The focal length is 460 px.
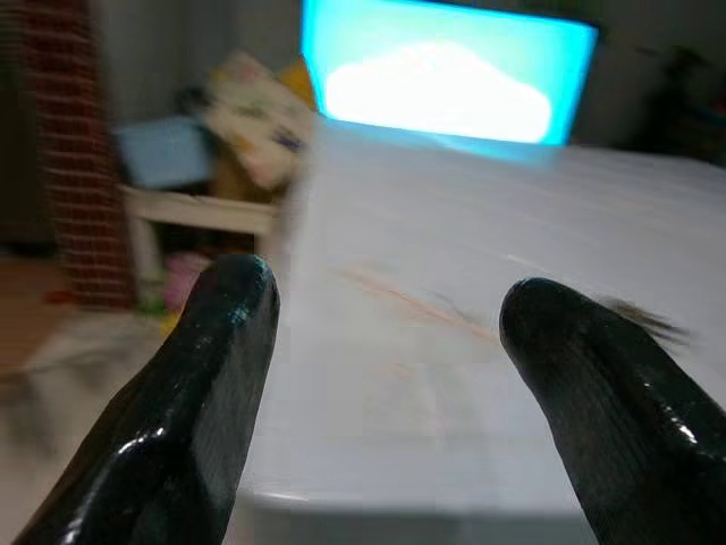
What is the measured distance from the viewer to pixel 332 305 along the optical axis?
11.23 inches

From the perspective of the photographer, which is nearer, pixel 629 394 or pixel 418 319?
pixel 629 394

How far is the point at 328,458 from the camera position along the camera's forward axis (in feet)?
0.606

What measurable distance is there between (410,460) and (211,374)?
145 millimetres

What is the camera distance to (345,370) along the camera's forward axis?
0.233 meters

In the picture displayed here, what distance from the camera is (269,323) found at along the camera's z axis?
0.097 metres

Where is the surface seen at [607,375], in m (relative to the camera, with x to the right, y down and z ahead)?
(0.037, 0.016, 0.069)

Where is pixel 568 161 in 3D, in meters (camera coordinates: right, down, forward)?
(0.358, -0.193, 0.801)

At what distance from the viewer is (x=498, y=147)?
81.9cm

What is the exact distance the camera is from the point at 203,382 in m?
0.063

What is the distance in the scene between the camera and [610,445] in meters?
0.068

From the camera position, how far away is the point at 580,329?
7.7cm

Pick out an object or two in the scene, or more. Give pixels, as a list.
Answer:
- bright screen (448, 85)

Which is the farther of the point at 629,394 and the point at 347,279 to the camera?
the point at 347,279

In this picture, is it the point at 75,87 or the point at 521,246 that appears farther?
the point at 75,87

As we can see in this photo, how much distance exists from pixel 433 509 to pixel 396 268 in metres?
0.194

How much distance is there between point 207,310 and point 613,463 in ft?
0.220

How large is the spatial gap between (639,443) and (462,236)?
0.358m
